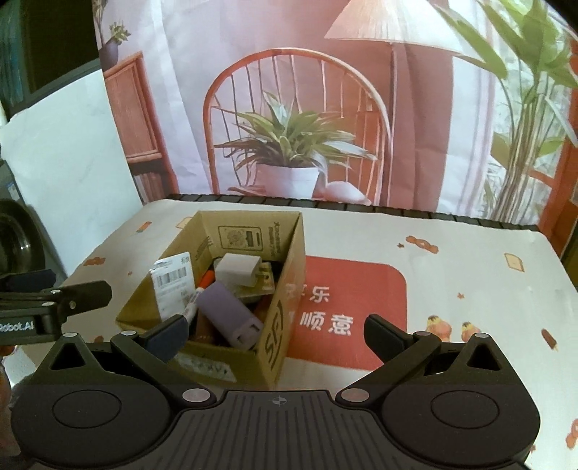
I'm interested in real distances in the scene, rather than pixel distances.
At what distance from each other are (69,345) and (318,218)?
487 millimetres

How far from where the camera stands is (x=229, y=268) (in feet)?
1.054

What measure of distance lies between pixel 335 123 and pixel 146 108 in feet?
1.573

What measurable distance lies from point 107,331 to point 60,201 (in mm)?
1106

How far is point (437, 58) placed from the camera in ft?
0.994

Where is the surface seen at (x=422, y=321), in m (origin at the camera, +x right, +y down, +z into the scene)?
(0.186, 0.087, 0.300)

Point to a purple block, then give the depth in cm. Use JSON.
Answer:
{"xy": [231, 315], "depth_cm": 28.5}

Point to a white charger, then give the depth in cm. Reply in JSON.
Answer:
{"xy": [238, 269], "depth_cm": 31.9}

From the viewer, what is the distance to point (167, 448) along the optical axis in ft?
0.123

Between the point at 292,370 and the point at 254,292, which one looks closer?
the point at 292,370

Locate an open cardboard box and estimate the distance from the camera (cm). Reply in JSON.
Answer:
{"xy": [285, 289], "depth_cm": 25.9}

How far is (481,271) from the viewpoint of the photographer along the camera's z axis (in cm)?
34.2

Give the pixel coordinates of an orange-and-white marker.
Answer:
(204, 282)

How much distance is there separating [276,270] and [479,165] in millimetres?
438

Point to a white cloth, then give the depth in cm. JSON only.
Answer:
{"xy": [452, 260], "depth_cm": 37.2}

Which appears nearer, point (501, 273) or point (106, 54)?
point (501, 273)

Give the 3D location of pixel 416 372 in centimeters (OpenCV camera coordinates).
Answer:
(4.1, 3.5, 6.6)

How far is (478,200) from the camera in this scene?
43.8cm

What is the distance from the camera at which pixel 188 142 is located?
1.981 ft

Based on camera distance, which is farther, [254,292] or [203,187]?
[203,187]

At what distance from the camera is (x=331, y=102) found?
0.437 m

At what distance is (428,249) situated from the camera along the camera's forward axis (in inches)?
15.85

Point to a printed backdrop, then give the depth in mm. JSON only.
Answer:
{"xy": [289, 109], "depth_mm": 474}
